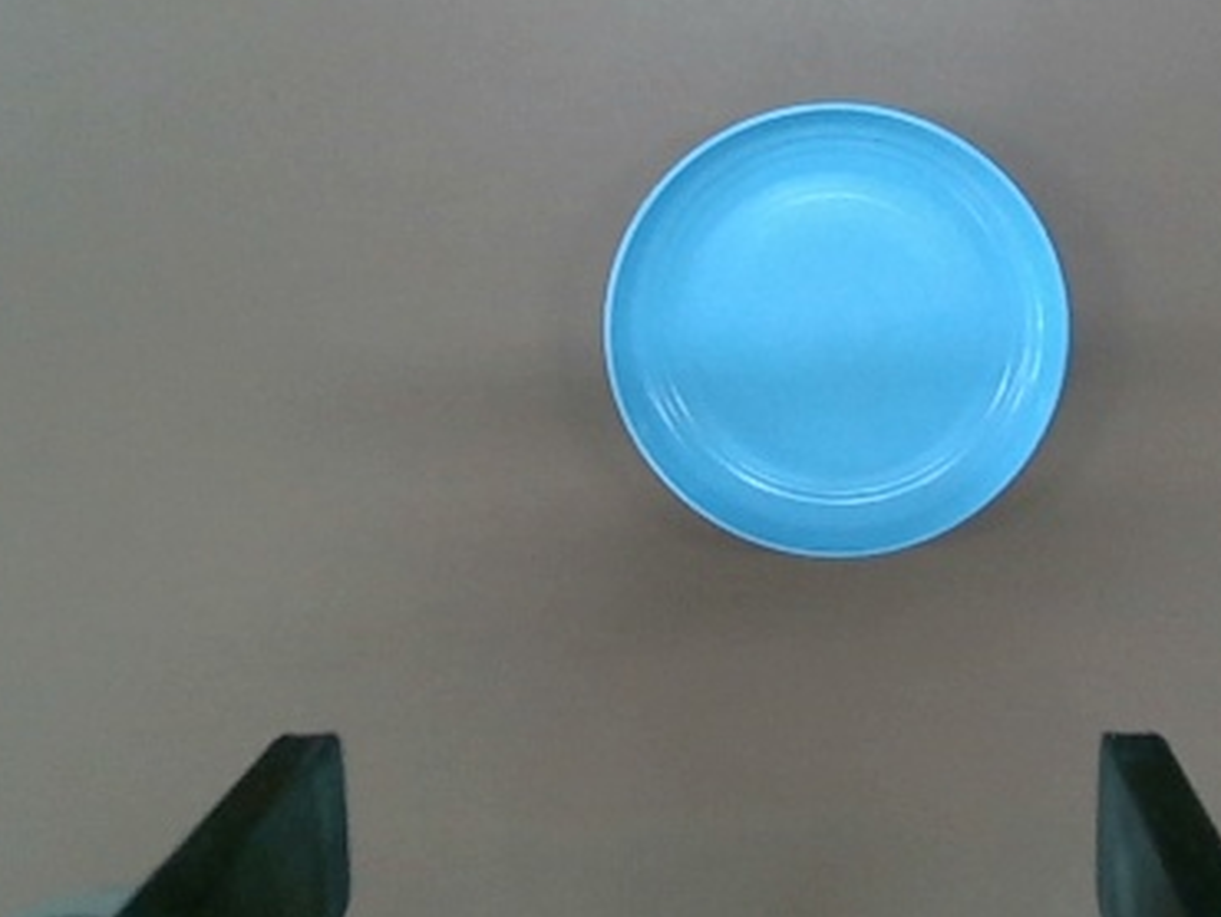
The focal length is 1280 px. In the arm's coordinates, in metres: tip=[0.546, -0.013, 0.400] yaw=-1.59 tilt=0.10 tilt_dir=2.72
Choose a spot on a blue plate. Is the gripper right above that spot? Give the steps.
Blue plate: pixel (836, 305)
Where the gripper would land: (817, 258)
Error right in the image ≈ 0.008 m
Error up in the image ≈ -0.021 m
Image right, in the arm's axes = (cos(yaw), sin(yaw)) = (cos(-1.59), sin(-1.59)) = (-0.019, -1.000)
Image up, in the arm's axes = (-sin(yaw), cos(yaw)) = (1.000, -0.019)
Move = error right × image right + error up × image up = 0.008 × (-0.019, -1.000) + (-0.021) × (1.000, -0.019) = (-0.021, -0.008) m
Goal = tip + move = (0.546, -0.013) + (-0.021, -0.008) = (0.525, -0.021) m
Length of the move = √((-0.021)² + (-0.008)²) = 0.022 m
Lined up (within 0.02 m)? 0.022 ≥ 0.02, so no
